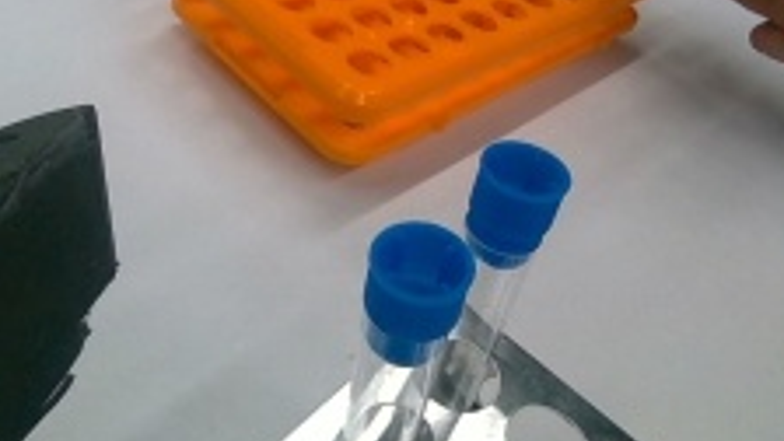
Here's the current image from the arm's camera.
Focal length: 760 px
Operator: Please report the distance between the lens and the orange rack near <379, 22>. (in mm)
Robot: Maybe 316 mm.
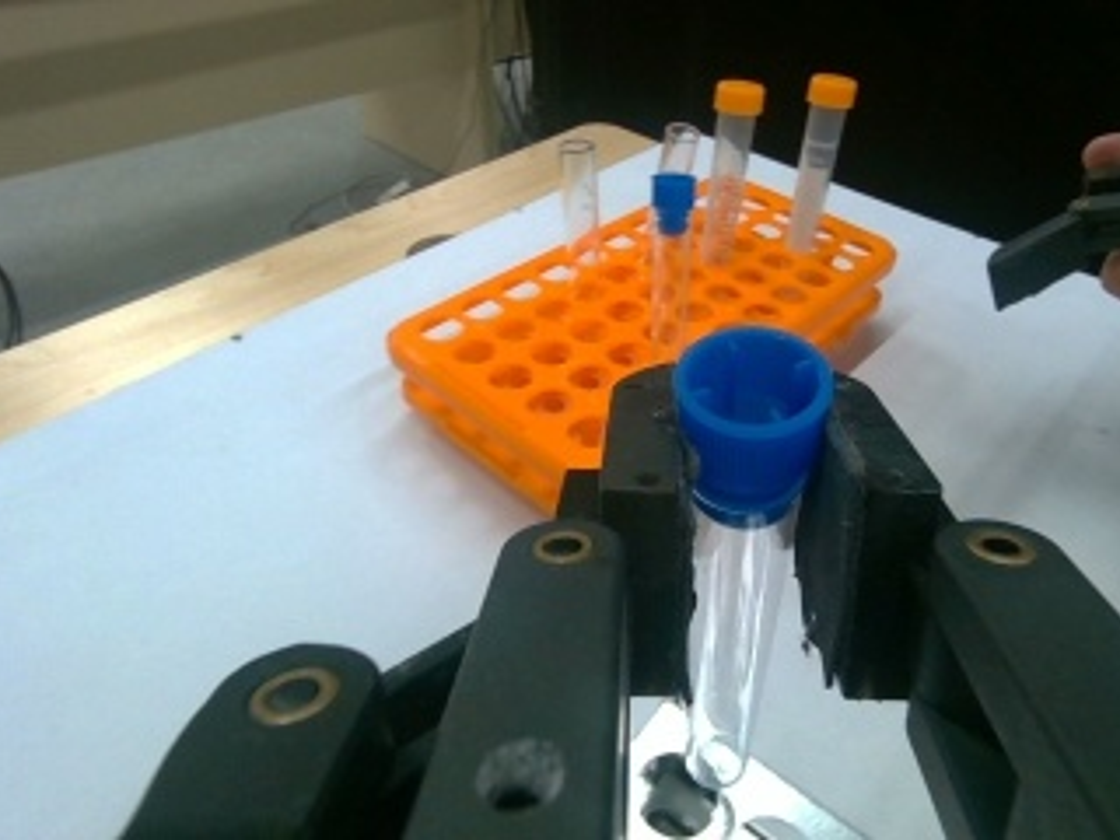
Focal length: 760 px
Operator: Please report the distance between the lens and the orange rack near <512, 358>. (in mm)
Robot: Maybe 312 mm.
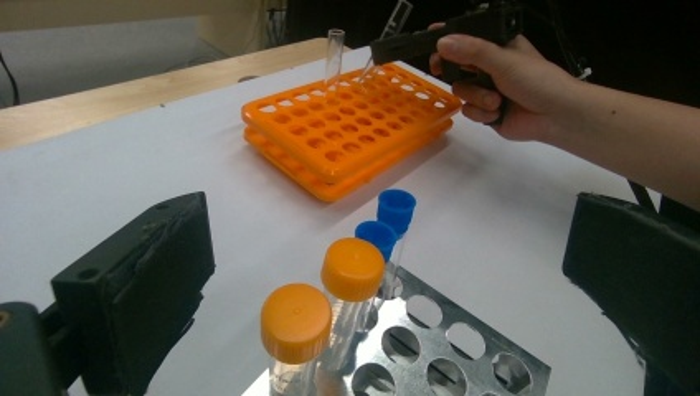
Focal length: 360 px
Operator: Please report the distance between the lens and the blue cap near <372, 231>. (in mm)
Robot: Maybe 141 mm.
